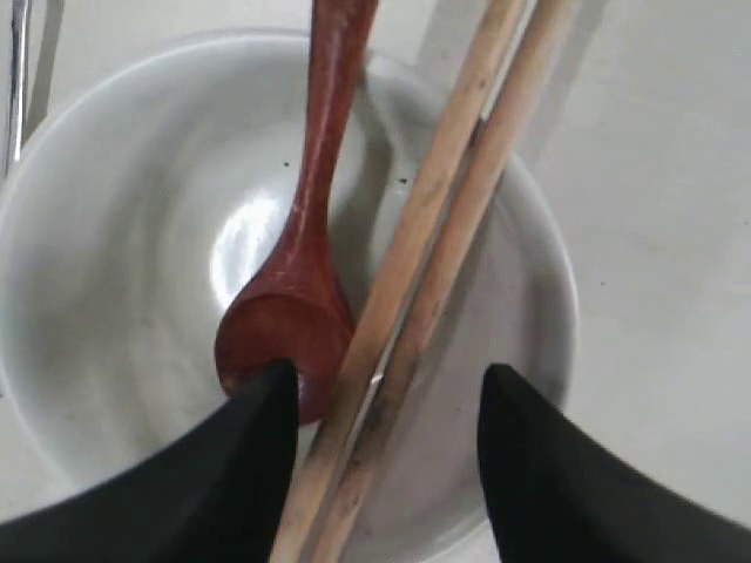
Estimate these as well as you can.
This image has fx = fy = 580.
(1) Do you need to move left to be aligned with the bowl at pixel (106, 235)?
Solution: yes
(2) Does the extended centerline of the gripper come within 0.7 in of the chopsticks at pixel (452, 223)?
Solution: no
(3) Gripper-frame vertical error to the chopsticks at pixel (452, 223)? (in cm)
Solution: 3.7 cm up
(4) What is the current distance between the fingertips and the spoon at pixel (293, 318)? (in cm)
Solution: 4.3 cm
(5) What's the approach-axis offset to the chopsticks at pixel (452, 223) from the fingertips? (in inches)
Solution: 0.7 in
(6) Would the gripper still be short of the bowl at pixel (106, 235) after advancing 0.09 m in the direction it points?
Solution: no
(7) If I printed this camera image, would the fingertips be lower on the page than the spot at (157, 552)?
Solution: no
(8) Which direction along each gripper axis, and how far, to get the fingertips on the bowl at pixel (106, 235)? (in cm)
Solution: 6.9 cm left, 2.8 cm up, 4.0 cm forward
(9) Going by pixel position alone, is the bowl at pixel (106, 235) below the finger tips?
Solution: no
